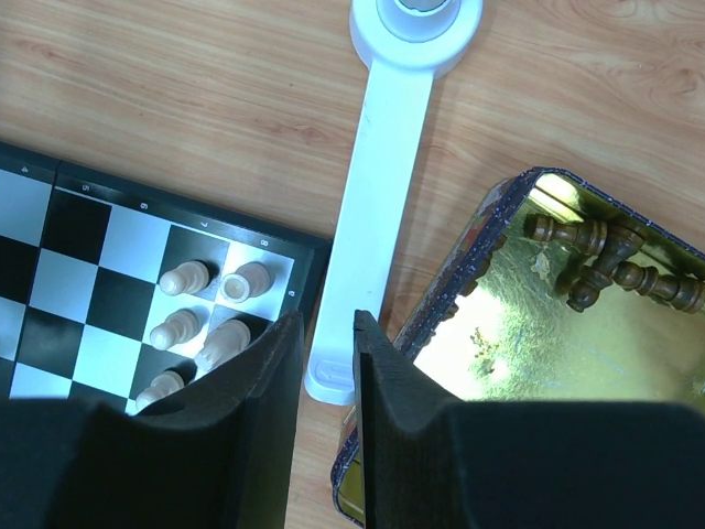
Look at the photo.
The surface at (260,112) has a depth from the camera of 24 cm.
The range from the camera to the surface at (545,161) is 23 cm.
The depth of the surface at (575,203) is 21 cm.
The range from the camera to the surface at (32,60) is 24 cm.
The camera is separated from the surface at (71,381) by 24 cm.
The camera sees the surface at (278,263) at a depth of 23 cm.
